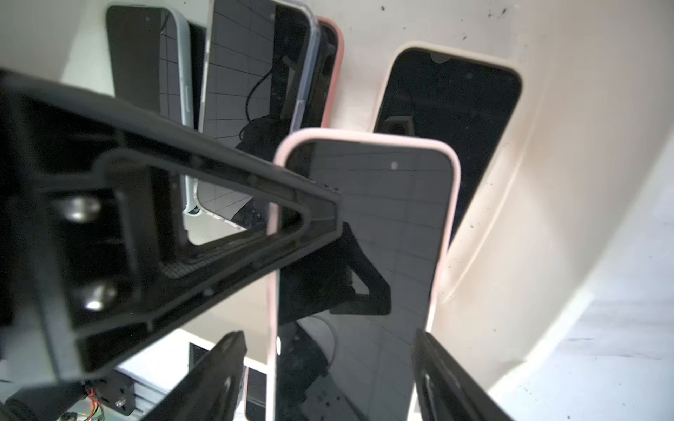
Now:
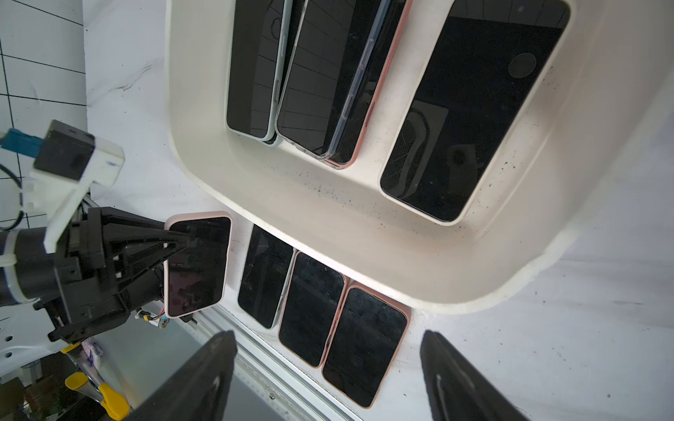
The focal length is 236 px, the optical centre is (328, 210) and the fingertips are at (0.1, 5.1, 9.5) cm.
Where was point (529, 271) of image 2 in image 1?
[516, 382]
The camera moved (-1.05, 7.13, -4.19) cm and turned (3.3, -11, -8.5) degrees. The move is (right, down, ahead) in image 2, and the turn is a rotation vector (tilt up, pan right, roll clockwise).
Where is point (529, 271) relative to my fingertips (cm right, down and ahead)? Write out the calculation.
Same point in image 1: (516, 382)
Lens distortion: small
Without the rotation = (516, 382) rotated by (-3.3, 11, 8.5) degrees = (580, 478)
Disparity in y = 478 - 271 = 207 px
Pixels from centre = 478 - 210 = 268 px
Depth = (focal length · move down - pixels from centre · move ahead) / disparity = (236 · 7.13 - 268 · (-4.19)) / 207 = (1682.68 - (-1122.92)) / 207 = 2805.6 / 207 = 13.6 cm
Right of the camera ≈ 11.7 cm
Down from the camera ≈ 3.3 cm
Offset = (right, down, depth) - fingertips = (11.7, 3.3, 13.6) - (0.1, 5.1, 9.5) = (11.6, -1.8, 4.1) cm
Would the fingertips close on that exact spot? no
